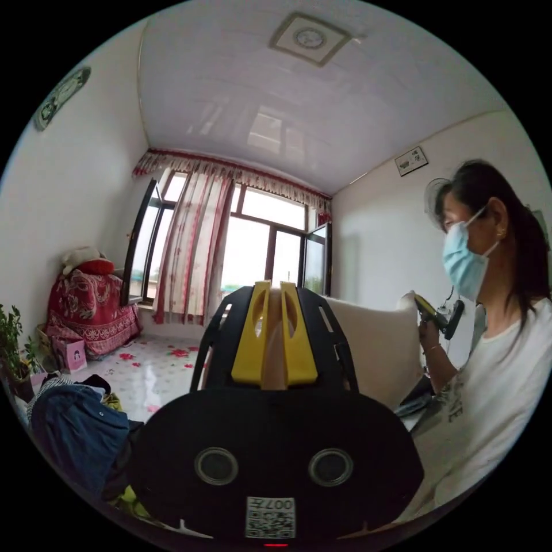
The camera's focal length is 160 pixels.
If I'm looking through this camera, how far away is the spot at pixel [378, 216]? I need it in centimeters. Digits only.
174.3
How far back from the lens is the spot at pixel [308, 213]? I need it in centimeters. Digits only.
266.1
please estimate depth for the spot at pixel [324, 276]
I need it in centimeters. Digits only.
236.1
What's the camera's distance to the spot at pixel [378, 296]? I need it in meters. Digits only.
1.682
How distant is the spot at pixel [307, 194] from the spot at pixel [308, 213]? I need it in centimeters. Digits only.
33.3
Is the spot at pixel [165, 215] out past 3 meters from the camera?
nope
